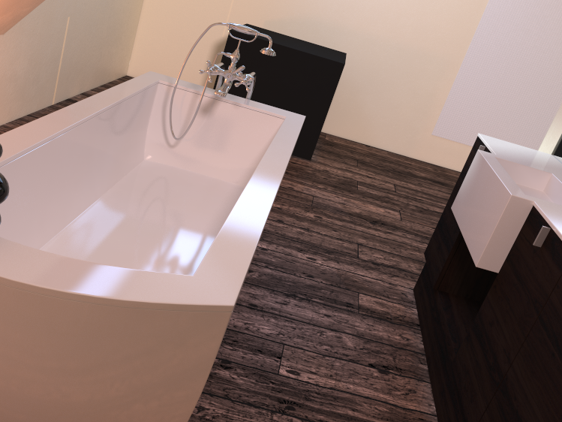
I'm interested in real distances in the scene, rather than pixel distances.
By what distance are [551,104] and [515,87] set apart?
37 cm

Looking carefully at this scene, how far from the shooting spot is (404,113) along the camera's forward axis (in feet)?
19.7

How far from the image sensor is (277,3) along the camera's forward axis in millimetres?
5808

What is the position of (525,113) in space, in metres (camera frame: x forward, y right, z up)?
(5.89, 2.21, 0.89)

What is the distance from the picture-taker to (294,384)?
234 centimetres

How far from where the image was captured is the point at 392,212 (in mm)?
4459

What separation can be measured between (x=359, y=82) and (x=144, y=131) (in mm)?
3189

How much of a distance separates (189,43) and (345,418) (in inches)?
176

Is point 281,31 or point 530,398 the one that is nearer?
point 530,398

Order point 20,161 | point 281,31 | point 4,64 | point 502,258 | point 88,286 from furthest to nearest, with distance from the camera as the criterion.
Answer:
point 281,31 → point 4,64 → point 502,258 → point 20,161 → point 88,286

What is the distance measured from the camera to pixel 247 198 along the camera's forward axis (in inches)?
77.9

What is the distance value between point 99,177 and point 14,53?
65.7 inches

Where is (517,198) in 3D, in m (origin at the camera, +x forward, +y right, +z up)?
(2.06, 0.75, 0.04)

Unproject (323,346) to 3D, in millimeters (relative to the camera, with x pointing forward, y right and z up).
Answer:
(2624, 170, -537)

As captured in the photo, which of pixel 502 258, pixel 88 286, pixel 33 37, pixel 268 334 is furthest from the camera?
pixel 33 37

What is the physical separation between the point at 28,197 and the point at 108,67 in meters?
3.82

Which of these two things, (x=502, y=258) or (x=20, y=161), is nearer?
(x=20, y=161)

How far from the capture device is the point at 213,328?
4.59 ft

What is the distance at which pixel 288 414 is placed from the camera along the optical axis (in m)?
2.18

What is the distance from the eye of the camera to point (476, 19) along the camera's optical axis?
5.67m

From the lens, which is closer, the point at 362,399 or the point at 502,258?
the point at 502,258

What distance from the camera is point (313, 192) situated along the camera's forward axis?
440cm

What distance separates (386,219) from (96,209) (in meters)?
2.21
